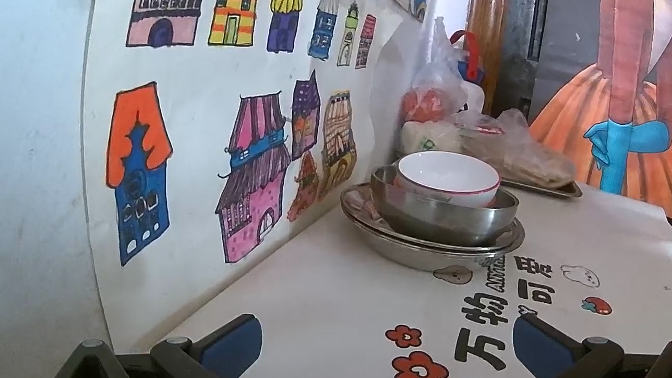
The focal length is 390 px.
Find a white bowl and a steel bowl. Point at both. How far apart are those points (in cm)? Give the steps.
White bowl: at (445, 176), depth ≈ 31.7 cm
Steel bowl: at (416, 215), depth ≈ 28.2 cm
Gap in the image plane ≈ 4.3 cm
Depth gap = 31.7 - 28.2 = 3.5 cm
Distance = √(gap in the image plane² + depth gap²) = √(4.3² + 3.5²) = 5.5 cm
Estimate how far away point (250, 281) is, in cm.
25.0
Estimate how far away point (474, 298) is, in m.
0.28
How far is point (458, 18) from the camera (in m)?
0.69
